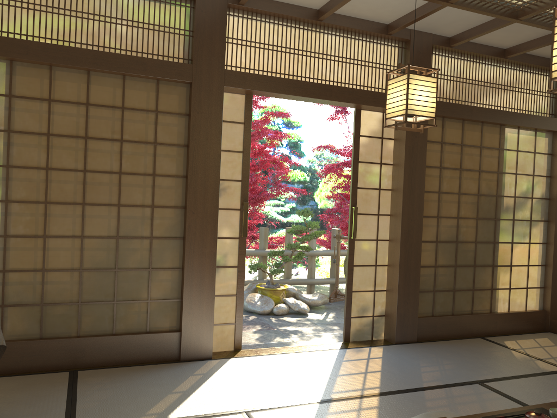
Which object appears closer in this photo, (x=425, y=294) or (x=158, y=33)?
(x=158, y=33)

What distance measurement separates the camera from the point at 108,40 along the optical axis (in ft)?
12.0

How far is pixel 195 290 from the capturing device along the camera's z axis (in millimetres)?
3878

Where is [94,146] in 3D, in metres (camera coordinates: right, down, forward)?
(-1.39, -0.47, 3.65)

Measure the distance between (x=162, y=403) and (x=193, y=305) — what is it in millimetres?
944

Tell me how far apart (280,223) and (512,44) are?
22.3 ft

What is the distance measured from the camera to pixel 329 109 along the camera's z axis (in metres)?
11.1

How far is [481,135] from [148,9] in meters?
3.47

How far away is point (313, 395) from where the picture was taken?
328 centimetres

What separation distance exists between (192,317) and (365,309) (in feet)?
5.78

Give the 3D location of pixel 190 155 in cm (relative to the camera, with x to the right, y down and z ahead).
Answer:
(-70, -42, 383)

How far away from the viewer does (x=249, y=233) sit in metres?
7.72

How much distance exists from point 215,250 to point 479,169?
2.94 m

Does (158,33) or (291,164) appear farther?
(291,164)

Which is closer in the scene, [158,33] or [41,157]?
[41,157]

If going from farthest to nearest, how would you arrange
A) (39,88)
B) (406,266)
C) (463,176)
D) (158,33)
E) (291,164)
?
1. (291,164)
2. (463,176)
3. (406,266)
4. (158,33)
5. (39,88)

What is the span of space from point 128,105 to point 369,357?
2.88 m

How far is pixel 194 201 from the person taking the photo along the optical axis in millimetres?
3852

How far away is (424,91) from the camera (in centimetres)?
288

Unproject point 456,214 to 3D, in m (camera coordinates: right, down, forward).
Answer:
(1.83, 0.05, 4.95)

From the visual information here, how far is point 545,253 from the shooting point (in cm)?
544

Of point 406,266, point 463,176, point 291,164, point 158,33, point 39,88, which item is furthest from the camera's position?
point 291,164

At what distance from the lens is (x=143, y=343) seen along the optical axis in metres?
3.79
